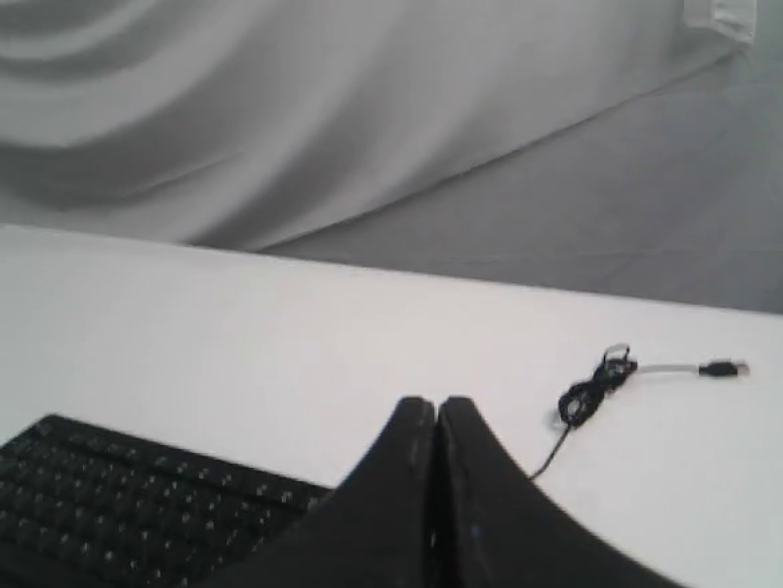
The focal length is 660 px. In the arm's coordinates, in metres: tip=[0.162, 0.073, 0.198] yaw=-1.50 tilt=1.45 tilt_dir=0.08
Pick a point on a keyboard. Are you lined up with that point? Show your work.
Keyboard: pixel (116, 520)
Going straight down, the gripper lands: below the image
Offset right in the image ≈ -0.203 m
Offset up in the image ≈ 0.209 m
Image right, in the arm's axes = (cos(yaw), sin(yaw)) = (cos(-1.50), sin(-1.50)) = (0.071, -0.997)
Image up, in the arm's axes = (-sin(yaw), cos(yaw)) = (0.997, 0.071)
Move = offset right × image right + offset up × image up = -0.203 × (0.071, -0.997) + 0.209 × (0.997, 0.071) = (0.194, 0.217) m
Goal = tip + move = (0.162, 0.073) + (0.194, 0.217) = (0.356, 0.290) m
Distance to move = √(0.194² + 0.217²) = 0.291 m
Lined up (within 0.02 m)? 0.291 ≥ 0.02, so no
